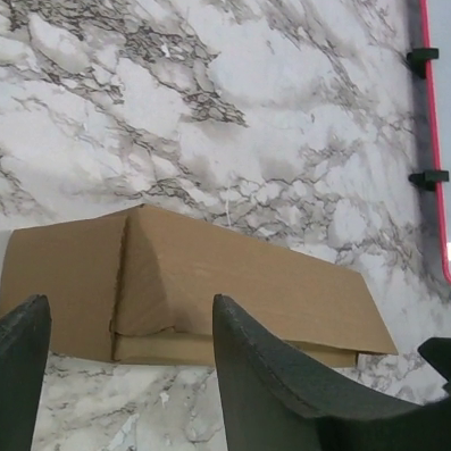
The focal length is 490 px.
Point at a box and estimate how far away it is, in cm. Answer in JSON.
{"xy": [130, 270], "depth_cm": 17.0}
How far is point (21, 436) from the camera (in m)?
0.12
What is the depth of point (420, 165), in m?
0.62
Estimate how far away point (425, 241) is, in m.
0.61
